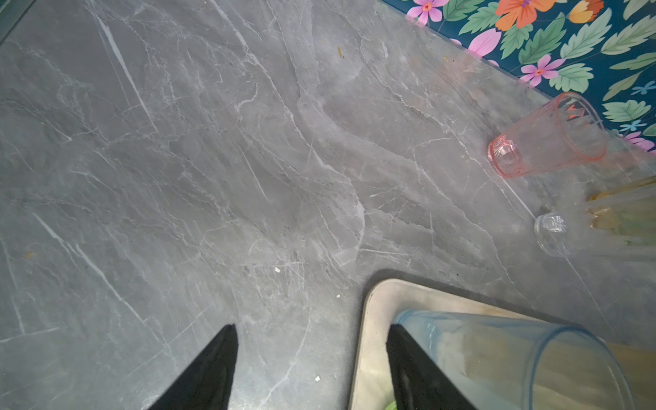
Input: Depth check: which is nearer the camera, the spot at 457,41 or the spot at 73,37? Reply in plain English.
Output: Of the two, the spot at 457,41 and the spot at 73,37, the one nearest the camera is the spot at 73,37.
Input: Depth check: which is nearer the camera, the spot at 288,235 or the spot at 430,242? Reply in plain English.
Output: Of the two, the spot at 288,235 and the spot at 430,242, the one nearest the camera is the spot at 288,235.
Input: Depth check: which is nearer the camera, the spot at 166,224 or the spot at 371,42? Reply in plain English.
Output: Of the two, the spot at 166,224 and the spot at 371,42, the one nearest the camera is the spot at 166,224.
